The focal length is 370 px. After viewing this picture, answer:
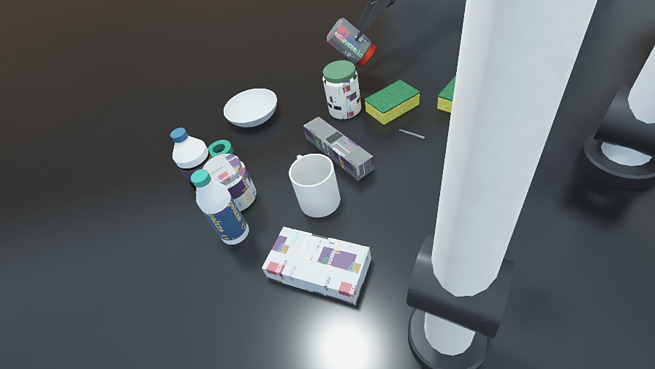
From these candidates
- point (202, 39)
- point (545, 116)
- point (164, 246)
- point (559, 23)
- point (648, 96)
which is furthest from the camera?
point (202, 39)

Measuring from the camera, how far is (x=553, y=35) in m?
0.186

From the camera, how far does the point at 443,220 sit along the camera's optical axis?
32.0 centimetres

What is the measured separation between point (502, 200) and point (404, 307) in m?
0.366

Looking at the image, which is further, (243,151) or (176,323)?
(243,151)

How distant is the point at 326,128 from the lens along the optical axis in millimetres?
839

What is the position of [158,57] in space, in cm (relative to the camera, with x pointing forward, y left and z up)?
(131.4, 60.5, 45.5)

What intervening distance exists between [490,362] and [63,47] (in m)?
1.856

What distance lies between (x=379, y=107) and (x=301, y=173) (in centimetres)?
26.9

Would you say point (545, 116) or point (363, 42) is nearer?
point (545, 116)

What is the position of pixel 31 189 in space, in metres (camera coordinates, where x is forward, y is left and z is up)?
(0.939, 0.761, -0.012)

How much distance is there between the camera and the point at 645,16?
0.992m

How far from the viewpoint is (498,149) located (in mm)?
239

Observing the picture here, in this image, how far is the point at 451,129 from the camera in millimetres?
267

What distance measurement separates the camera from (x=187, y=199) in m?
0.822

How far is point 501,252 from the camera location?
0.324 meters

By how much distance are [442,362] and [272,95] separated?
29.26 inches
